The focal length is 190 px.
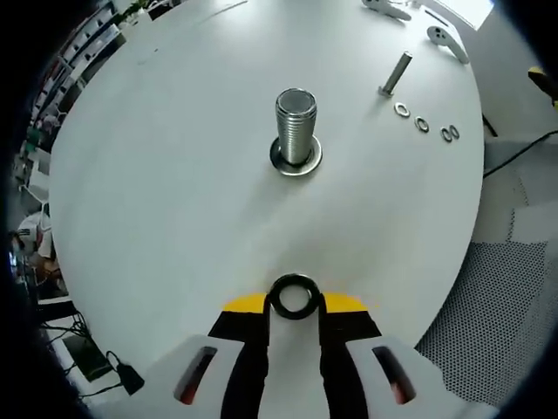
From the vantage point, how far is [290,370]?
0.376ft

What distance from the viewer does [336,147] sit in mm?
141

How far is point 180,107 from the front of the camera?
0.150 meters

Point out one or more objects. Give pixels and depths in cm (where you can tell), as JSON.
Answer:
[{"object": "dark ring washer", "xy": [273, 298]}, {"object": "large threaded stud", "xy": [296, 120], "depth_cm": 7.6}, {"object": "mesh chair", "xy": [506, 297]}, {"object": "round white table", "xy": [157, 175], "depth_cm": 13.9}, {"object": "thin bolt", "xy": [394, 73], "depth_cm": 11.8}]

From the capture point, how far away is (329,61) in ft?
0.518

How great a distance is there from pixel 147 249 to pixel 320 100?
21.1 centimetres

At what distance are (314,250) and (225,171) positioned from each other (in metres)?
0.092

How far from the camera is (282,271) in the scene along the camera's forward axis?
12.8 centimetres

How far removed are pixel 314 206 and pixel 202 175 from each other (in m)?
0.094

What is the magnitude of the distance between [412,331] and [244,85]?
0.292 meters

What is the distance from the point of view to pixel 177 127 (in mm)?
146

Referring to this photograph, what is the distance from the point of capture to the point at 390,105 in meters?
0.149

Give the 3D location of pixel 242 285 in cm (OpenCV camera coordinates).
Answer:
(-3.6, 5.4, 12.6)

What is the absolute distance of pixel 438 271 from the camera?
0.411 ft

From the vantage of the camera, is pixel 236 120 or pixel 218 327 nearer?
pixel 218 327

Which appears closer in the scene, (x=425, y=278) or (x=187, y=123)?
(x=425, y=278)

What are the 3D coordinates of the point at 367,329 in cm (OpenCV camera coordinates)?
(3.3, 5.1, 6.4)

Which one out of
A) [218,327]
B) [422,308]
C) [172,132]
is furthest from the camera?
[172,132]
